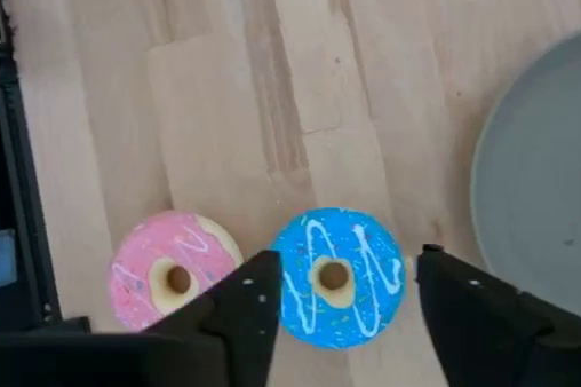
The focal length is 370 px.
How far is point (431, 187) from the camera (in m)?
0.231
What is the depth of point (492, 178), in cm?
21.0
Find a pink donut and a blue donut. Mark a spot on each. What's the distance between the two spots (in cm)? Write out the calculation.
Pink donut: pixel (173, 277), depth ≈ 22.5 cm
Blue donut: pixel (339, 278), depth ≈ 21.7 cm
Gap in the image plane ≈ 10.0 cm
Depth gap = 22.5 − 21.7 = 0.8 cm
Distance = √(gap in the image plane² + depth gap²) = √(10.0² + 0.8²) = 10.0 cm
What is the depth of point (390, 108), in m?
0.233
